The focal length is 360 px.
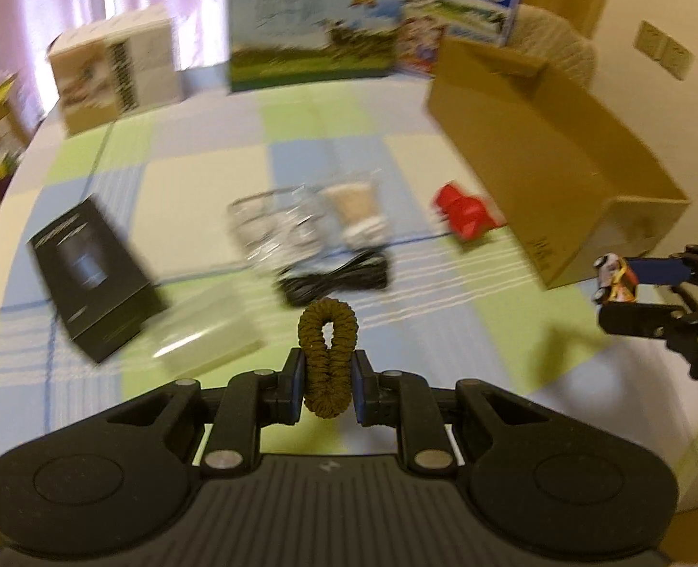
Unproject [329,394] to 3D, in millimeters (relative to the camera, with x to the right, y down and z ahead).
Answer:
(-8, 46, 143)

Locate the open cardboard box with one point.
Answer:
(556, 157)

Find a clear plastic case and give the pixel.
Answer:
[205, 335]

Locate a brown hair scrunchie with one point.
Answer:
[327,330]

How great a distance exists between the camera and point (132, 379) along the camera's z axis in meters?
0.22

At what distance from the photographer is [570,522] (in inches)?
1.57

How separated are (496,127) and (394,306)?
236mm

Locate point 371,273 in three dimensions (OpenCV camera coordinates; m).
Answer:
(0.018, -0.008, 0.291)

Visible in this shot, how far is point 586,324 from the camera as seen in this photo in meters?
0.31

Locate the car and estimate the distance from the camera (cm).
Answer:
(612, 279), 17.4 cm

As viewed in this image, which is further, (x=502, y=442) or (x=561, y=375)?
(x=561, y=375)

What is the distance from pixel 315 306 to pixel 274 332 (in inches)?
4.46

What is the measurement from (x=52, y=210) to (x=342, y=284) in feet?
1.08

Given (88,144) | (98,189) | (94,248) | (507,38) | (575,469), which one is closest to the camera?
(575,469)

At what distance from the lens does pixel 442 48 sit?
404mm

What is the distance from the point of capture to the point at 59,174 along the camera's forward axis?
12.59 inches

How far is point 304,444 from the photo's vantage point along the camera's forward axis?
8.66 inches

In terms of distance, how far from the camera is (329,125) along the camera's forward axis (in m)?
0.43

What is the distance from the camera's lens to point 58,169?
0.32 meters

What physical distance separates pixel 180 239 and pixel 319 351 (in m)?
0.22

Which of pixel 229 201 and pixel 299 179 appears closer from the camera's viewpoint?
pixel 229 201
